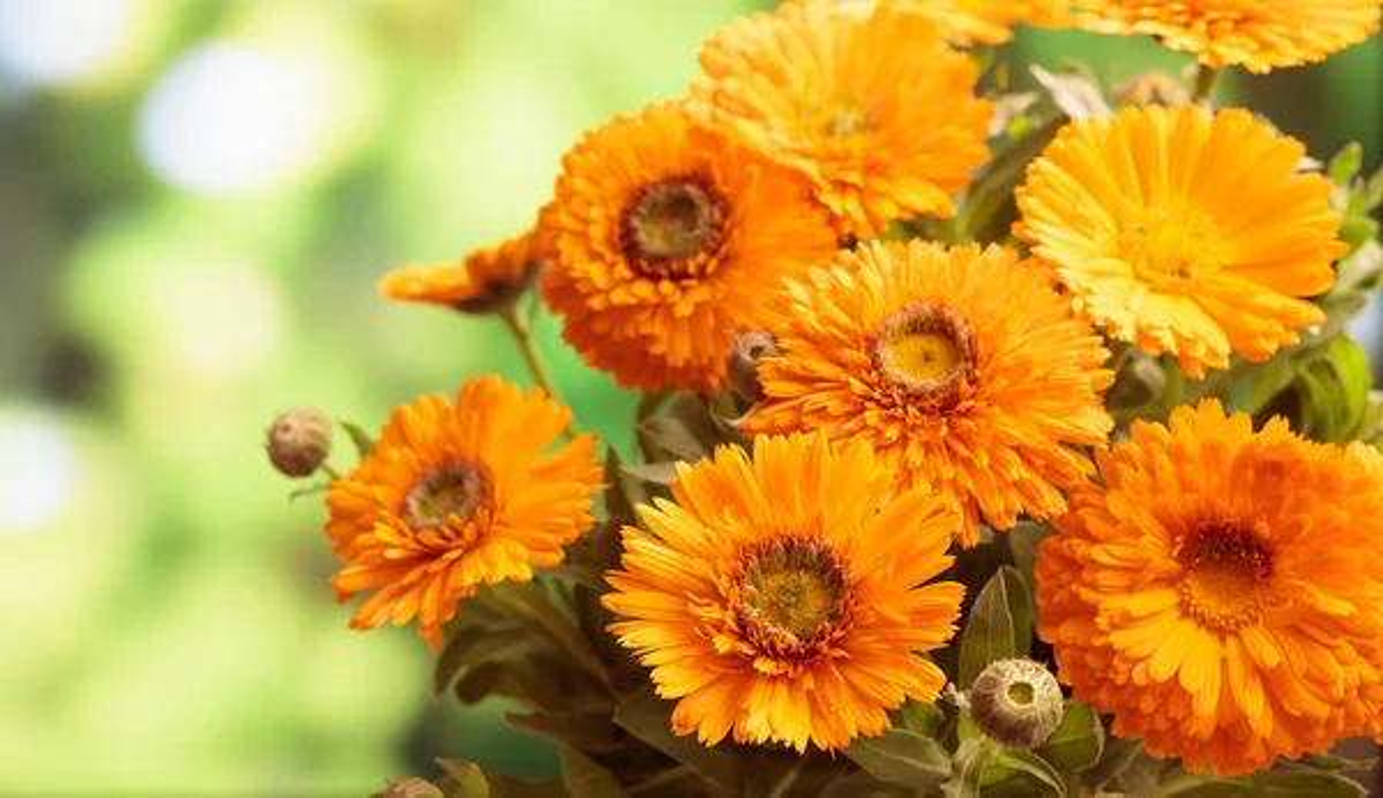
Before I do anything, I need to know how wide the yellow-orange flower at 941,377 is. Give it in cm.
Answer: Approximately 6.0 cm
Is the flower center disc at 1222,577 more than 0.8 cm in width? Answer yes or no.
Answer: Yes
What would you say the width of the brown flower center at 791,596 is, in cm?
Answer: Approximately 2.1 cm
Estimate the pointed green leaf tip at 996,626's real width, not how big it looks in the image. Give it in cm.
Answer: Approximately 1.2 cm
Estimate how far the pointed green leaf tip at 996,626 lies from the green leaf at 674,746 in the physical scene. Give it in cm.
Answer: Approximately 6.6 cm
For this image, determine the depth of the yellow-orange flower at 941,377. Give it in cm.
Answer: Approximately 40.8 cm
